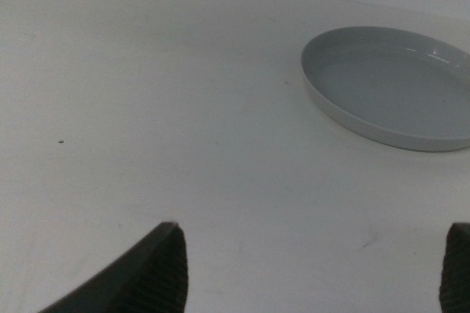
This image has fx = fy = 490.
| the light grey bowl at pixel (402, 87) horizontal side vs hand | Right. |
| the light grey bowl at pixel (402, 87) forward offset from the fingertips along the approach axis | 34 cm. |
